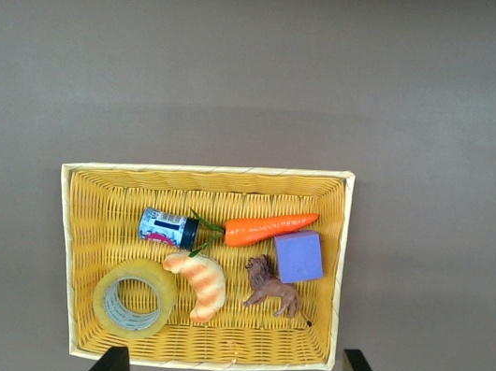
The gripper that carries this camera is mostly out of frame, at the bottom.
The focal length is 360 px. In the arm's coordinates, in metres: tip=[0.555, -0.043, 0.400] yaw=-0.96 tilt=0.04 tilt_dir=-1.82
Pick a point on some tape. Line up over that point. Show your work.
Tape: at (124, 322)
Going straight down, the gripper lands at: (247, 231)
Offset right in the picture ≈ -0.186 m
Offset up in the picture ≈ -0.137 m
Picture right, in the arm's axes = (cos(yaw), sin(yaw)) = (cos(-0.96), sin(-0.96)) = (0.574, -0.819)
Picture up, in the arm's axes = (-sin(yaw), cos(yaw)) = (0.819, 0.574)
Move = offset right × picture right + offset up × picture up = -0.186 × (0.574, -0.819) + (-0.137) × (0.819, 0.574) = (-0.219, 0.074) m
Target = tip + move = (0.555, -0.043) + (-0.219, 0.074) = (0.336, 0.031) m
Distance to move = √((-0.219)² + 0.074²) = 0.231 m
Already lined up (within 0.02 m)? 0.231 ≥ 0.02, so no
